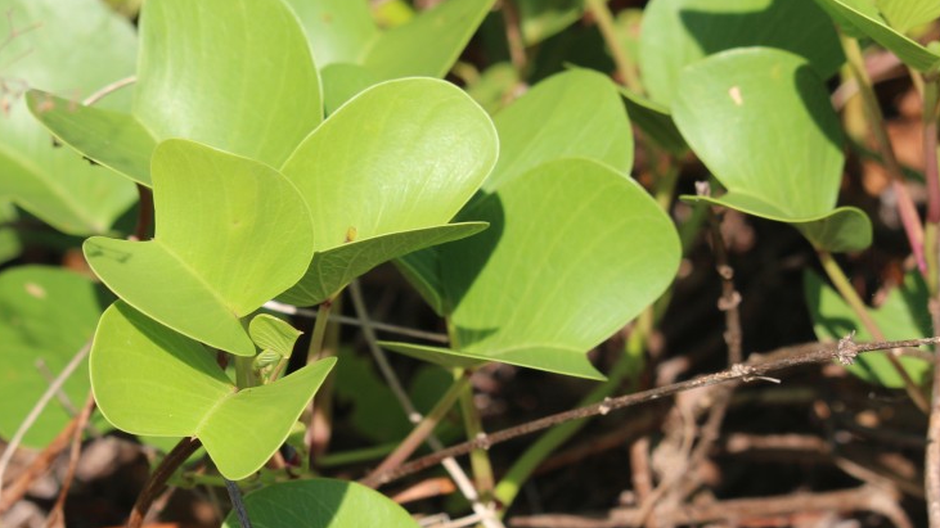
the green leaf at pixel (203,76) to the green stem at pixel (597,10) dist	144 mm
the thin dry stick at pixel (671,391) camera range	464 mm
the green stem at pixel (597,10) depth estimate	573 mm
